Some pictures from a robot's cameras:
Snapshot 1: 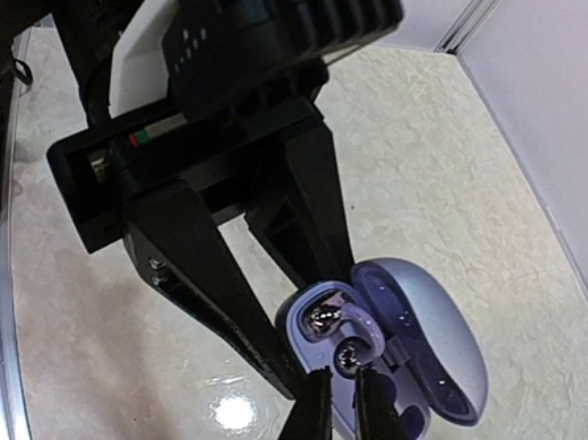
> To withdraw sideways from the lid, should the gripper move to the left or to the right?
left
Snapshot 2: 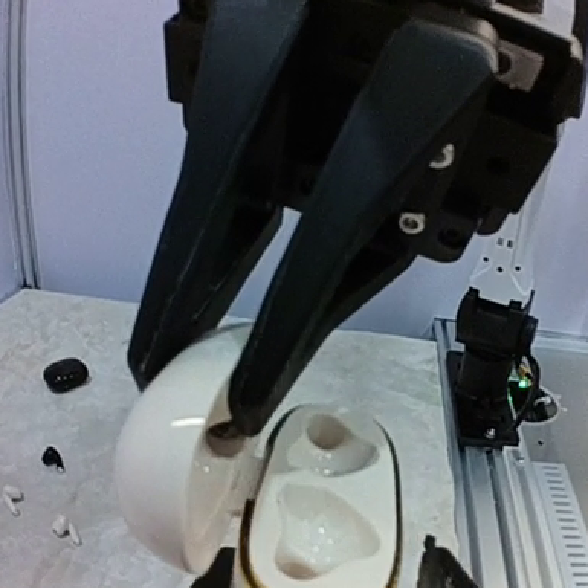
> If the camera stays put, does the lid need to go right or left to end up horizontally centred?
right
